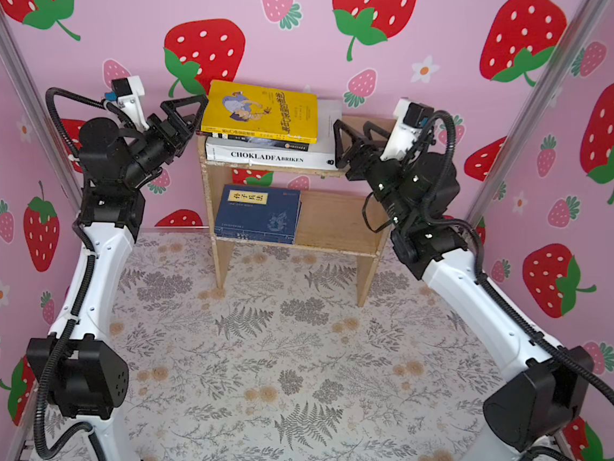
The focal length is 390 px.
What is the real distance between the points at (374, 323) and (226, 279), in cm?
42.1
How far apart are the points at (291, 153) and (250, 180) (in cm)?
43.3
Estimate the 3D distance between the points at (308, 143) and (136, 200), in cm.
32.1
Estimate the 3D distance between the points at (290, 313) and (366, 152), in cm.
53.8
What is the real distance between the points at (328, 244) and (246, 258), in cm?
33.2
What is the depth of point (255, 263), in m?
1.16
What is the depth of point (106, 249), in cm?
55.2
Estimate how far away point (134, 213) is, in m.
0.60
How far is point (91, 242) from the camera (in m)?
0.55
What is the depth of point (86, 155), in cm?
53.9
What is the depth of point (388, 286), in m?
1.11
